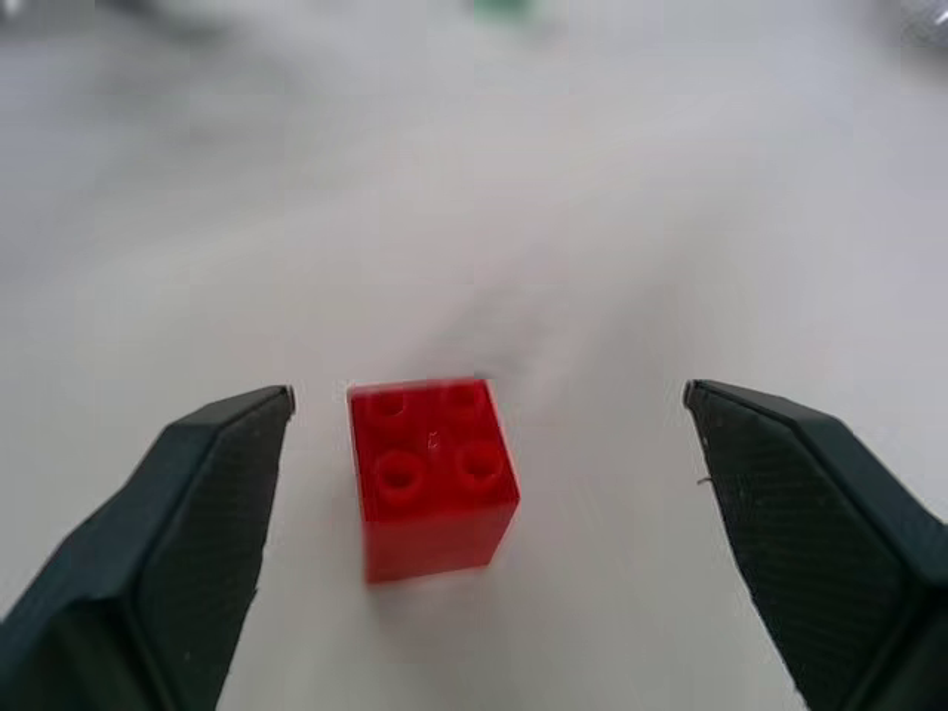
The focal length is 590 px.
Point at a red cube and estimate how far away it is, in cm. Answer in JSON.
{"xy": [431, 473], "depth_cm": 12.1}
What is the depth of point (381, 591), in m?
0.139
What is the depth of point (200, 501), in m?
0.066
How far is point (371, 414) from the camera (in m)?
0.127
